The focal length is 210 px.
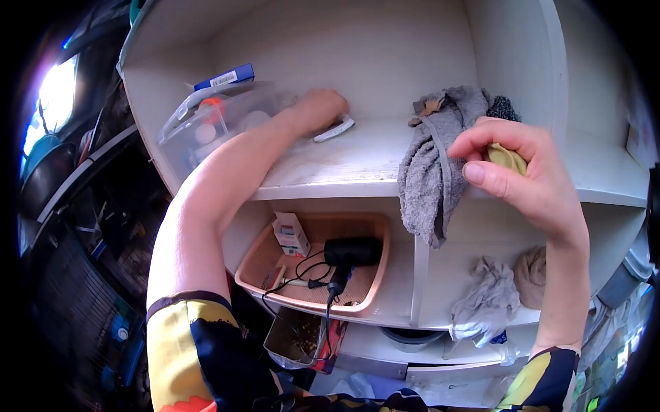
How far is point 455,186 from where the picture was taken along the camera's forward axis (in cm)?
16.2

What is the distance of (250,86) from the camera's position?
0.303m

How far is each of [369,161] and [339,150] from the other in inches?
2.66

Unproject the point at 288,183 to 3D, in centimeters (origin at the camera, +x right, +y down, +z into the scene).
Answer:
(-6.3, -3.8, 24.4)

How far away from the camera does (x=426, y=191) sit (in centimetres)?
16.8

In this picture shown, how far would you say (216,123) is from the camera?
0.257 metres

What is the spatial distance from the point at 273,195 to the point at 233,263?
1.188 feet

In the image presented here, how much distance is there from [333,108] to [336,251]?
0.354 metres

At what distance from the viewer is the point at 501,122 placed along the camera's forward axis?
0.109 metres

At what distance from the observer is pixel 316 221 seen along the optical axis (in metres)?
0.646

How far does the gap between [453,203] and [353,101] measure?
1.141 ft

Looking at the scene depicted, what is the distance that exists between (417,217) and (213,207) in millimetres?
199

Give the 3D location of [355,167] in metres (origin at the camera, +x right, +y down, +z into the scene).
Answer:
(0.015, -0.055, 0.236)

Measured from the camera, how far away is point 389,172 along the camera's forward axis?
208mm

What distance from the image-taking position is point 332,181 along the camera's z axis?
0.223 metres

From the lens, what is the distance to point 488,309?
0.348 meters

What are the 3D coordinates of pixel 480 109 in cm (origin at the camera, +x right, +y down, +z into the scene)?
(15.4, -11.7, 17.5)
